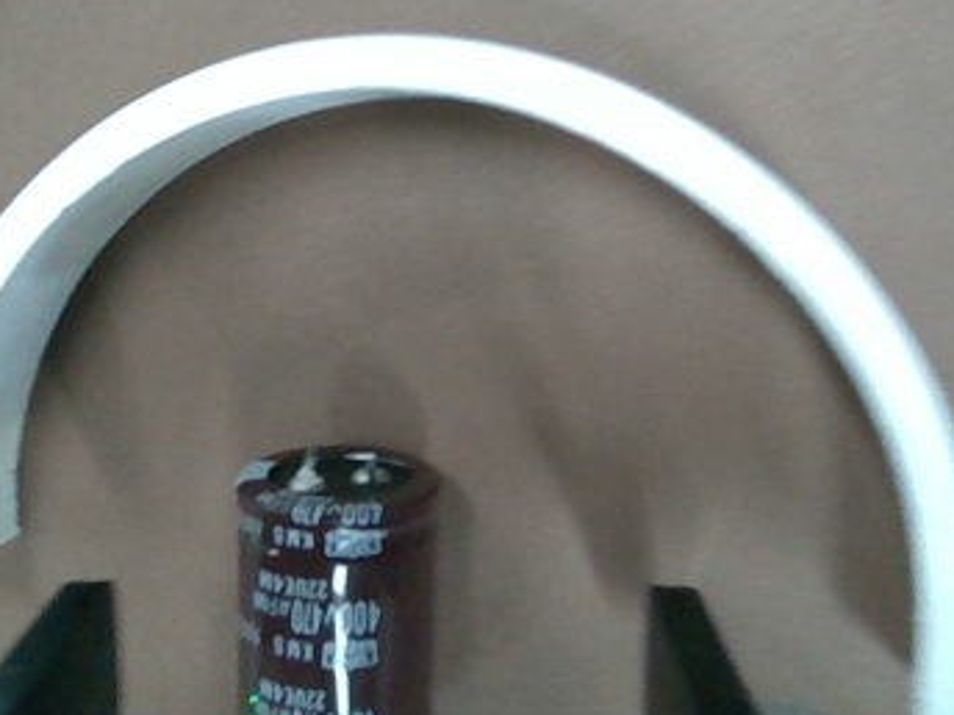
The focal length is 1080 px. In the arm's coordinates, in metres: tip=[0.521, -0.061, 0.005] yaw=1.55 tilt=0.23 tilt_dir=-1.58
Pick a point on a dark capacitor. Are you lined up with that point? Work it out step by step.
Dark capacitor: at (339, 624)
Going straight down, the gripper lands at: (379, 658)
Offset right in the image ~ 0.000 m
Offset up in the image ~ 0.013 m
Image right, in the arm's axes = (cos(yaw), sin(yaw)) = (cos(1.55), sin(1.55)) = (0.021, 1.000)
Image up, in the arm's axes = (-sin(yaw), cos(yaw)) = (-1.000, 0.021)
Move = offset right * image right + offset up * image up = 0.000 * (0.021, 1.000) + 0.013 * (-1.000, 0.021) = (-0.013, 0.000) m
New position = tip + move = (0.521, -0.061) + (-0.013, 0.000) = (0.508, -0.061) m
Distance to move = sqrt((-0.013)**2 + 0.000**2) = 0.013 m
Lined up (within 0.02 m)? 0.013 < 0.02, so yes
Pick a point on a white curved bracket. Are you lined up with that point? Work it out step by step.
White curved bracket: at (470, 70)
Going straight down, the gripper lands at: (379, 658)
Offset right in the image ~ 0.019 m
Offset up in the image ~ 0.087 m
Image right, in the arm's axes = (cos(yaw), sin(yaw)) = (cos(1.55), sin(1.55)) = (0.021, 1.000)
Image up, in the arm's axes = (-sin(yaw), cos(yaw)) = (-1.000, 0.021)
Move = offset right * image right + offset up * image up = 0.019 * (0.021, 1.000) + 0.087 * (-1.000, 0.021) = (-0.087, 0.021) m
New position = tip + move = (0.521, -0.061) + (-0.087, 0.021) = (0.434, -0.040) m
Distance to move = sqrt((-0.087)**2 + 0.021**2) = 0.089 m
Lined up (within 0.02 m)? 0.089 >= 0.02, so no
